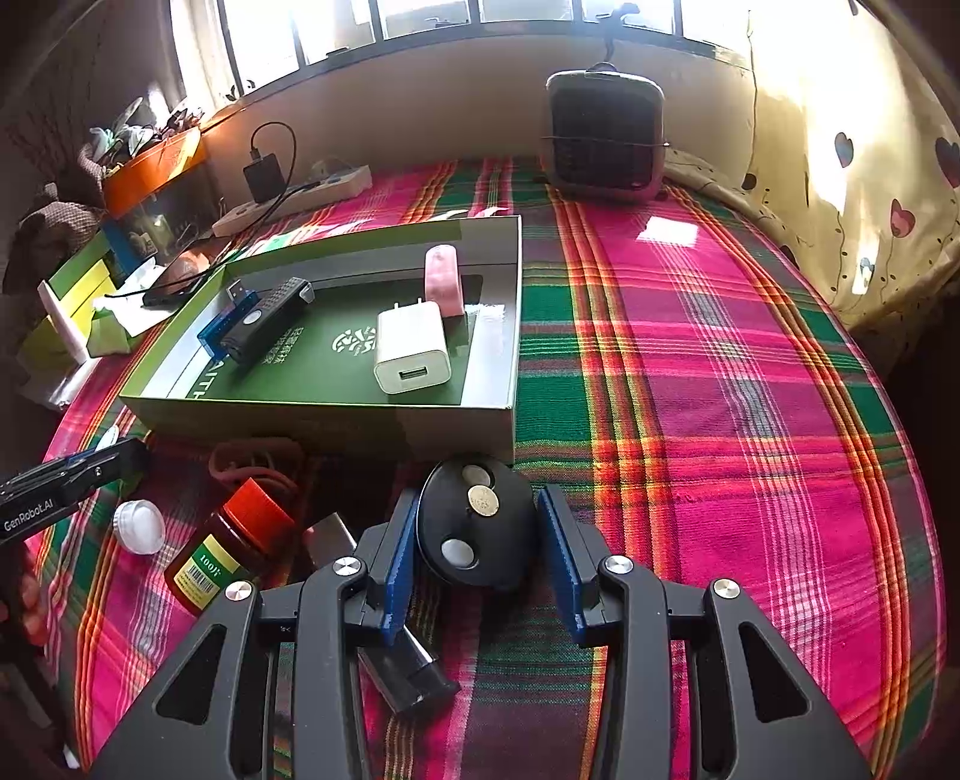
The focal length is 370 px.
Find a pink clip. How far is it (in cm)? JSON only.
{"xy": [441, 277], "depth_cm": 18.6}
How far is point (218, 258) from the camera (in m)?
0.343
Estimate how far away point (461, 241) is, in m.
0.218
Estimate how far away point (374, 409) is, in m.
0.120
